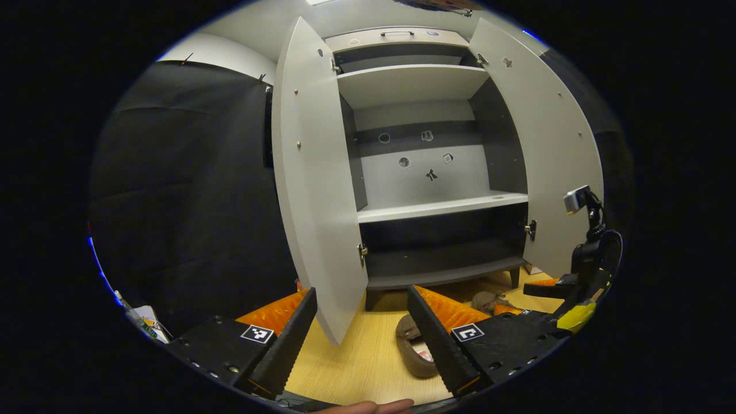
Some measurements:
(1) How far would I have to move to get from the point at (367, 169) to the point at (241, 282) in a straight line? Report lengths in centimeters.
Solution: About 79.9 cm.
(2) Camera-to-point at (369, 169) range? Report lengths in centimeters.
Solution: About 64.9 cm.
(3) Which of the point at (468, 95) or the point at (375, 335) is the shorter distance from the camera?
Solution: The point at (375, 335).
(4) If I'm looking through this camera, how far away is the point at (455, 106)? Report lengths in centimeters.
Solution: About 54.9 cm.
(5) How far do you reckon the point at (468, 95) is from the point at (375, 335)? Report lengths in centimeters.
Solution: About 93.2 cm.
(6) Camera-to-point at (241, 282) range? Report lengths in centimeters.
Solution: About 63.7 cm.
